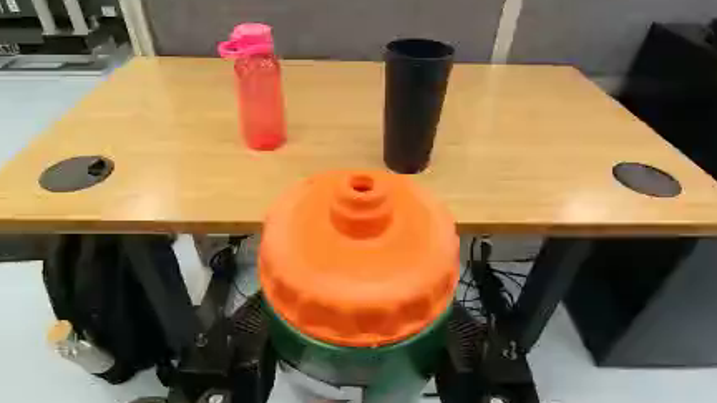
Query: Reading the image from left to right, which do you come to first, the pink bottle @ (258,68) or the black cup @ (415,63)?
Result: the pink bottle
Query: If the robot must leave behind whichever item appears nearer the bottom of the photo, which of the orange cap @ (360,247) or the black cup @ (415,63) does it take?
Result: the black cup
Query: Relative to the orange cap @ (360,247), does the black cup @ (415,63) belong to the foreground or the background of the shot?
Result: the background
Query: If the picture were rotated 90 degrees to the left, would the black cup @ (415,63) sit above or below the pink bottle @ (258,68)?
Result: above
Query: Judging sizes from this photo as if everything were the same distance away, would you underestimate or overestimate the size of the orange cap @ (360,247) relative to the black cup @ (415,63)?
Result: overestimate
